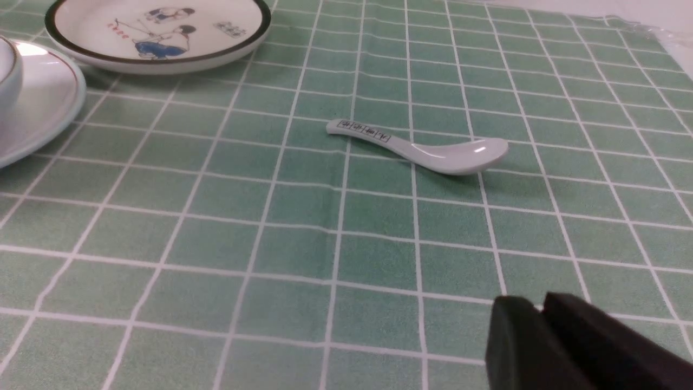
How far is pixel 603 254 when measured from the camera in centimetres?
29.7

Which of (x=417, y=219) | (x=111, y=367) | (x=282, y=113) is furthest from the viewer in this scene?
(x=282, y=113)

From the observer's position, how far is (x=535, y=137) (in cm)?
38.3

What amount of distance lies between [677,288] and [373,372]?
0.607 ft

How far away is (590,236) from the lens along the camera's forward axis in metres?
0.307

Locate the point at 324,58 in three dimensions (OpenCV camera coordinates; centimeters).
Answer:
(-2.9, -13.3, 44.9)

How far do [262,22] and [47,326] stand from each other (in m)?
0.309

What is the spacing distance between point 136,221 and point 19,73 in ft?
0.408

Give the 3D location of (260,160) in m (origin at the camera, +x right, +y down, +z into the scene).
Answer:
(-0.065, -0.030, 0.336)

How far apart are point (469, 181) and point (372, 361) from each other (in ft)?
0.510

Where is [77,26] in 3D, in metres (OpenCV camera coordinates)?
(-0.241, -0.154, 0.427)

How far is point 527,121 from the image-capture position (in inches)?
15.73

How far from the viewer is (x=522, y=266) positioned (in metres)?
0.285

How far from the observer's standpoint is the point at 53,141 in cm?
33.2

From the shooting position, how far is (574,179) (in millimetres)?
348

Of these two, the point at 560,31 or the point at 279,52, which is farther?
the point at 560,31

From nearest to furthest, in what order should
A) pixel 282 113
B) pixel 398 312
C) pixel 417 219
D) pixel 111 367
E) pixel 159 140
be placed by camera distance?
pixel 111 367, pixel 398 312, pixel 417 219, pixel 159 140, pixel 282 113

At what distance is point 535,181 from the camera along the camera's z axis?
344 millimetres

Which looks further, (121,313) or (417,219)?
(417,219)

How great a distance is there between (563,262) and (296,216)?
16.1 centimetres

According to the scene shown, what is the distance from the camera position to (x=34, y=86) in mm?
357

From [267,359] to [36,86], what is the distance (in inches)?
10.91

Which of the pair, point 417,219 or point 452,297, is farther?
point 417,219
